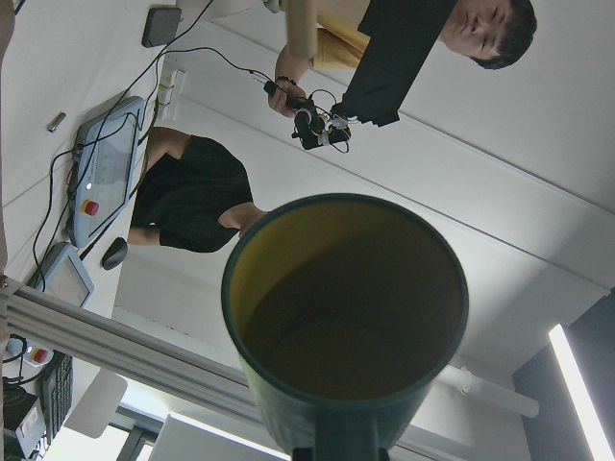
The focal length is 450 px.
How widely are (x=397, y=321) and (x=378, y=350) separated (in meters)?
0.02

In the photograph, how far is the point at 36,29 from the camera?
0.58 meters

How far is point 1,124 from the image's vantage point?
59.3cm

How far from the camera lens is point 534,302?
2.84 meters

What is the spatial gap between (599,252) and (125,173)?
2.64m

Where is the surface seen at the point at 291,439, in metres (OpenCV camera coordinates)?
(-0.006, 0.070, 0.152)

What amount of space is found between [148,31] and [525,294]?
2.67m

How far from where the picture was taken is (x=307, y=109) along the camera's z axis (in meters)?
1.11

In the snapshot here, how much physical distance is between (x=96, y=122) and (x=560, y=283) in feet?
9.12

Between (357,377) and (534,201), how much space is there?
2.61 metres

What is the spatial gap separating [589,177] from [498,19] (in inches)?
59.19

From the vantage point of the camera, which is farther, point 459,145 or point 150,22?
point 459,145

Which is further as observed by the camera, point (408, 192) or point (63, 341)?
point (408, 192)

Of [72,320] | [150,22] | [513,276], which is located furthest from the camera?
[513,276]

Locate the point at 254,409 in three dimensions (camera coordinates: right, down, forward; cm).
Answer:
(-6.9, 22.6, 57.3)

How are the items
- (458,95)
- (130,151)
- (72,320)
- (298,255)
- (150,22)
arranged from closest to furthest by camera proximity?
(298,255), (72,320), (150,22), (130,151), (458,95)

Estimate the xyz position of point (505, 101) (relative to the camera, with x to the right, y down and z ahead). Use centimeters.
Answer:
(98.7, -65.8, 222.8)

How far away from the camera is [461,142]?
2354 mm

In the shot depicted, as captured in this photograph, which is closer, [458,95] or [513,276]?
[458,95]

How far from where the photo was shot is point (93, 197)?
36.23 inches

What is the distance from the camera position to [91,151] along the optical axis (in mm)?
826

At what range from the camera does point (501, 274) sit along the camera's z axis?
9.043 ft

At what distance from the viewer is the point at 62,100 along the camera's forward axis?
2.359 ft
